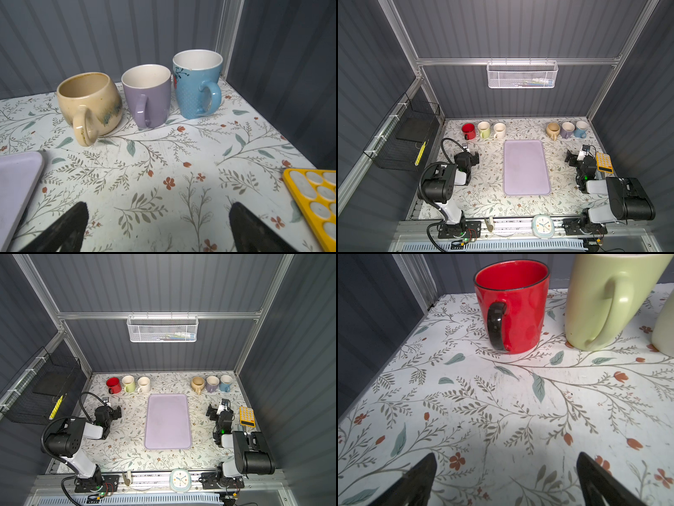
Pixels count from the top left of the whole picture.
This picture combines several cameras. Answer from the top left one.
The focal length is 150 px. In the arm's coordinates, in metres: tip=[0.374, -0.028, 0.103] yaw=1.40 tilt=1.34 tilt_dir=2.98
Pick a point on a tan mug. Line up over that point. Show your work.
Tan mug: pixel (89, 103)
Where the gripper would land: (162, 248)
Offset right in the image: about -0.101 m
Offset up in the image: about 0.146 m
Image right, in the arm's axes = (cos(yaw), sin(yaw)) = (cos(1.40), sin(1.40)) = (0.170, 0.985)
Image up, in the arm's axes = (-sin(yaw), cos(yaw)) = (-0.985, 0.170)
Move = offset right * image right + offset up * image up = -0.101 * (0.170, 0.985) + 0.146 * (-0.985, 0.170) = (-0.161, -0.075) m
Goal = tip + move = (0.374, -0.028) + (-0.161, -0.075) = (0.213, -0.103) m
Distance to move = sqrt((-0.161)^2 + (-0.075)^2) = 0.178 m
Lined up before the move (within 0.02 m)? 0.178 >= 0.02, so no
